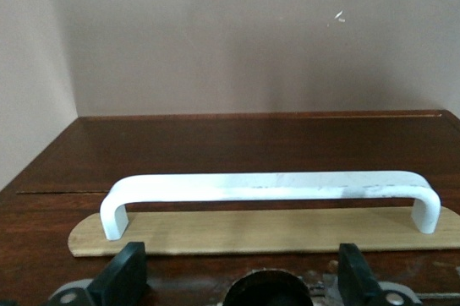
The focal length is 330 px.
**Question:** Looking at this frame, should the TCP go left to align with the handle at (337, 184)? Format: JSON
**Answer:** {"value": false}

